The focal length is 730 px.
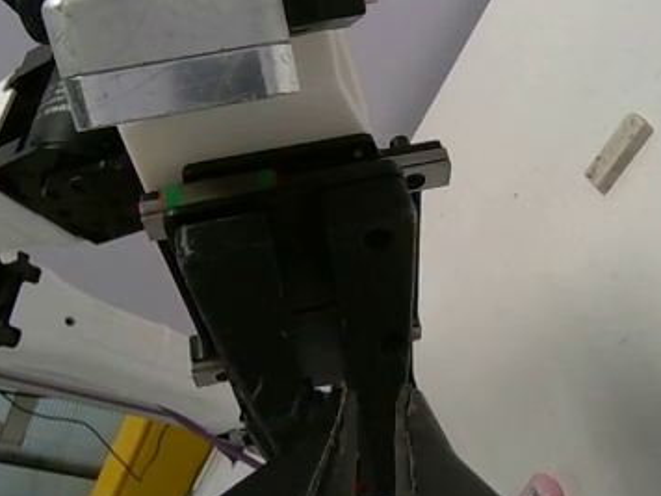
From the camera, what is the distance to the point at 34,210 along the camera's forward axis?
1.038ft

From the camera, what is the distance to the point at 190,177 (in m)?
0.190

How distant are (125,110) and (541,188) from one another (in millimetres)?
482

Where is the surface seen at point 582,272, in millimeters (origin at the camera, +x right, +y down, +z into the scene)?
(176, 17, 494)

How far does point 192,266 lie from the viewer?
0.178 meters

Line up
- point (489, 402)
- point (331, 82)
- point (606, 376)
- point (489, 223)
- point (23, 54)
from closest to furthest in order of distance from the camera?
point (331, 82) → point (606, 376) → point (489, 402) → point (489, 223) → point (23, 54)

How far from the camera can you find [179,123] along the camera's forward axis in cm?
18.1

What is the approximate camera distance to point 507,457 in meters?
0.495

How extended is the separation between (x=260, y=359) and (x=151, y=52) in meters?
0.085

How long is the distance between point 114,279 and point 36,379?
356 mm

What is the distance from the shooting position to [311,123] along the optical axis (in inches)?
7.30

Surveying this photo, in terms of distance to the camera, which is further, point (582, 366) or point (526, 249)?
point (526, 249)

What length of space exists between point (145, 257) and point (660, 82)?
2.017 feet

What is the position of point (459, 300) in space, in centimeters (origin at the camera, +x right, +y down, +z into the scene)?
(11.4, 4.6, 62.9)

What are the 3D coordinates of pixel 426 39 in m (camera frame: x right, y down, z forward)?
(0.108, -0.229, 0.826)

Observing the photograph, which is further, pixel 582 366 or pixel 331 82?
pixel 582 366

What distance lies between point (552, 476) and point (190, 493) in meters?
0.846

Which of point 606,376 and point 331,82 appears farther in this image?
point 606,376

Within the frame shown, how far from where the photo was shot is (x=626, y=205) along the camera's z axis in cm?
47.6

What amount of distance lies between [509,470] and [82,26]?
439 millimetres

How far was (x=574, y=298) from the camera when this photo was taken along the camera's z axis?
490mm

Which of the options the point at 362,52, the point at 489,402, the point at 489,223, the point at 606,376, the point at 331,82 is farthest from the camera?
the point at 362,52

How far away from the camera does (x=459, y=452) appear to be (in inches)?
21.69
